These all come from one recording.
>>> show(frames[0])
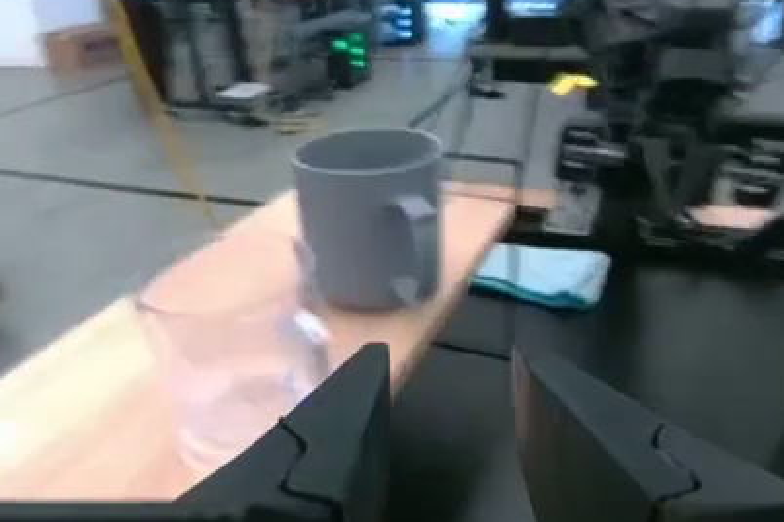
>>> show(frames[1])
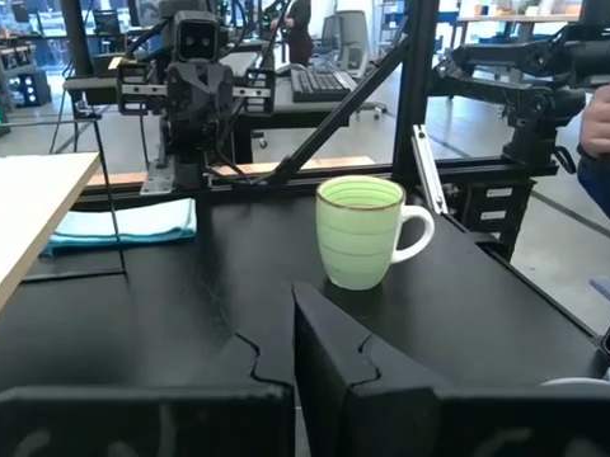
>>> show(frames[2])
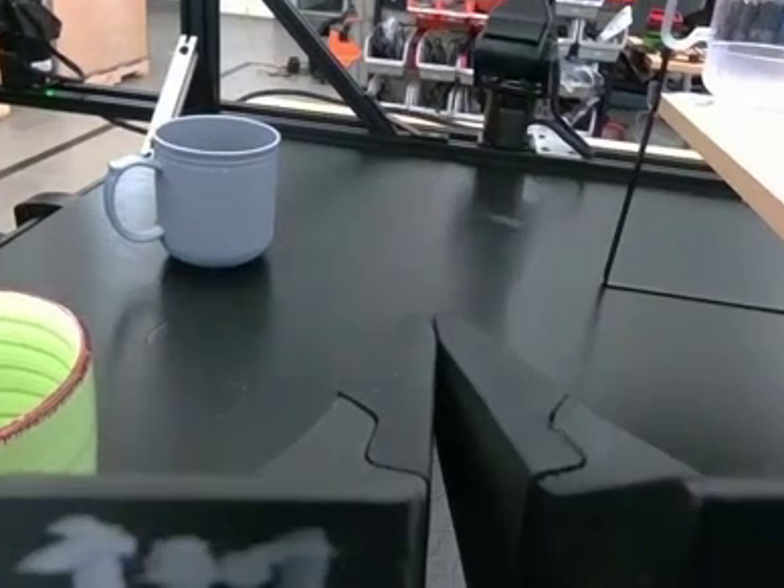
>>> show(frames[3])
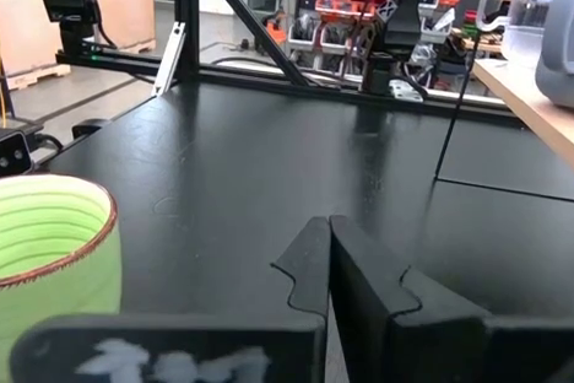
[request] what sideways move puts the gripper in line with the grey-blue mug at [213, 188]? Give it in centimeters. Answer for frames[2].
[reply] left 11
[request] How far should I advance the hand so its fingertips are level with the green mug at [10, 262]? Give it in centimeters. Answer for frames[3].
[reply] 8
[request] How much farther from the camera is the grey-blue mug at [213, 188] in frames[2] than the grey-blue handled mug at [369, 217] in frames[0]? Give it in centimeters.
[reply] 9
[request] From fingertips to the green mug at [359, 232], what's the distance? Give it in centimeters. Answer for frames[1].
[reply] 30
